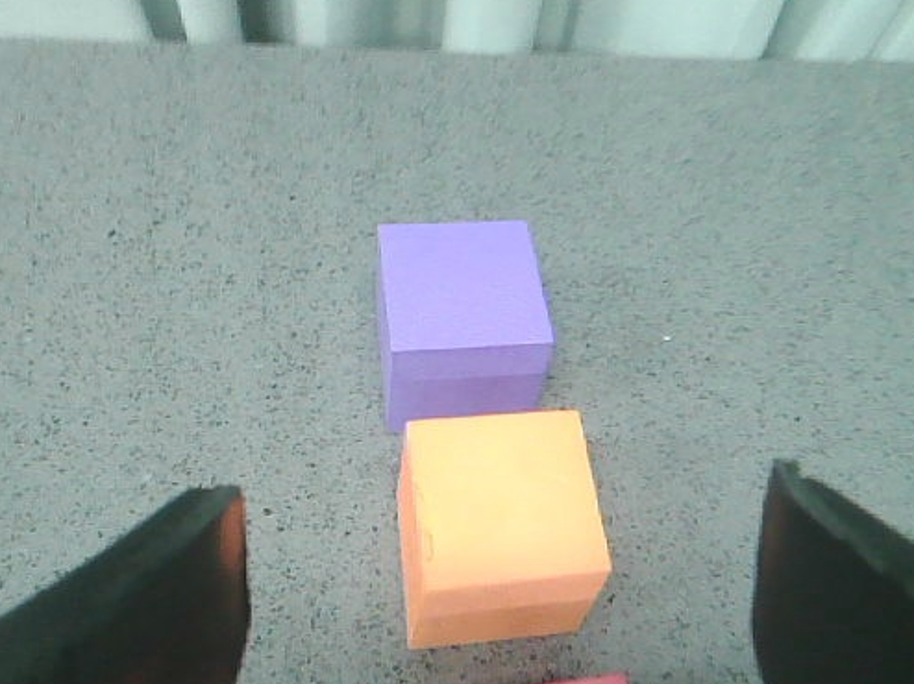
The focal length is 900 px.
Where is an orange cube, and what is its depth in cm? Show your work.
Location: (500, 514)
Edges: (493, 415), (512, 636)
Size in the image = sqrt((512 - 493)^2 + (636 - 415)^2) = 222 px
True size ≈ 7.7 cm
Depth = focal length * true size / size in the image = 900 * 7.7 / 222 = 31.2 cm
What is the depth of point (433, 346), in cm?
32.6
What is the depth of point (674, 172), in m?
0.480
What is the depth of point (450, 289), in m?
0.341
